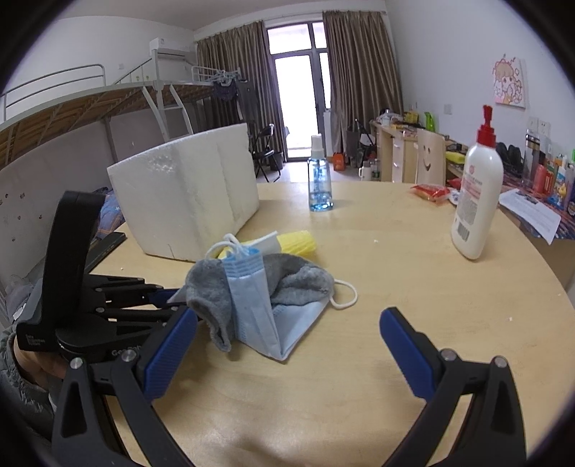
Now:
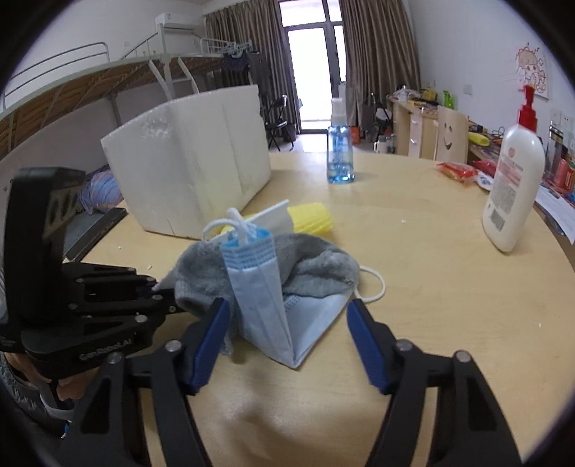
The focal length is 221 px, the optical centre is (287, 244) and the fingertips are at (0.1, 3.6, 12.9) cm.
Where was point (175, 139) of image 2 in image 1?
[179, 174]
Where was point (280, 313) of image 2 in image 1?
[269, 313]
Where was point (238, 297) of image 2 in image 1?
[235, 300]
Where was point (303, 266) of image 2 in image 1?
[287, 280]
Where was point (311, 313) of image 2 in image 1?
[294, 317]
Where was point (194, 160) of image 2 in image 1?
[194, 192]
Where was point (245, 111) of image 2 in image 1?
[237, 148]
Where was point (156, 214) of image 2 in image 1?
[158, 239]
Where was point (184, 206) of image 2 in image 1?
[184, 232]
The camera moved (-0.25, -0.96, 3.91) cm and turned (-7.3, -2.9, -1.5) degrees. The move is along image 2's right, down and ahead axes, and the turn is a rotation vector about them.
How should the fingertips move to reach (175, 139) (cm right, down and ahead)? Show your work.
Match in image 1: (179, 174)
Lens distortion: too large to triangulate
Depth ≈ 16.5 cm
Right of the camera ≈ -10.2 cm
Down from the camera ≈ -9.6 cm
Offset = (right, down, depth) - fingertips = (-10.2, -9.6, 16.5) - (0.1, 3.6, 12.9) = (-10.3, -13.2, 3.6) cm
Between the fingers? no
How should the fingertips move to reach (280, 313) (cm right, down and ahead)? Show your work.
Match in image 1: (269, 313)
Lens distortion: small
Without the rotation = (269, 313) rotated by (7.3, 2.9, 1.5) degrees = (279, 283)
Disparity in y = 283 - 313 = -30 px
Pixels from centre = 283 - 244 = 39 px
Depth = (focal length × move down - pixels from centre × move ahead) / disparity = (221 × (-0.96) - 39 × 3.91) / (-30) = (-212.16 - 152.49) / (-30) = -364.65 / (-30) = 12.2 cm
Right of the camera = (x - centre x) × depth / focal length = (280 - 287) × 12.2 / 221 = -0.4 cm
Down from the camera = (y - centre y) × depth / focal length = (313 - 244) × 12.2 / 221 = 3.8 cm
Offset = (right, down, depth) - fingertips = (-0.4, 3.8, 12.2) - (0.1, 3.6, 12.9) = (-0.5, 0.2, -0.7) cm
Between the fingers? yes
